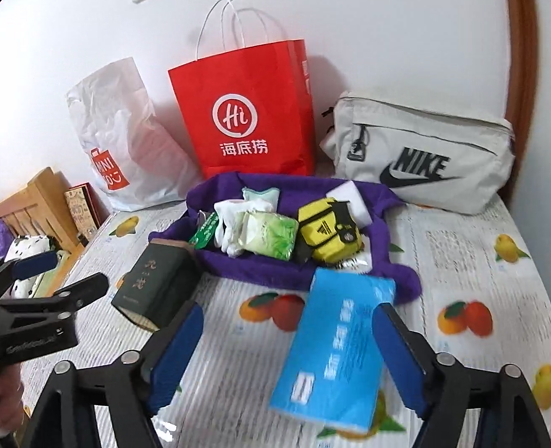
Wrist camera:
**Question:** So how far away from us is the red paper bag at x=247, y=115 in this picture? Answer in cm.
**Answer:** 41.8 centimeters.

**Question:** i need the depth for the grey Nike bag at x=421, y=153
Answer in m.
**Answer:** 0.354 meters.

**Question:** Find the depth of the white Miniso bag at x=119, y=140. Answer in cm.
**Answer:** 40.2 centimeters.

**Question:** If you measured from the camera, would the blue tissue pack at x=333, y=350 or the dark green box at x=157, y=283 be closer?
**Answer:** The blue tissue pack.

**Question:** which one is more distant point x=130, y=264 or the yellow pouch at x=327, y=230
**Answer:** Point x=130, y=264.

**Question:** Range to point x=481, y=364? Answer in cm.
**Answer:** 18.8 centimeters.

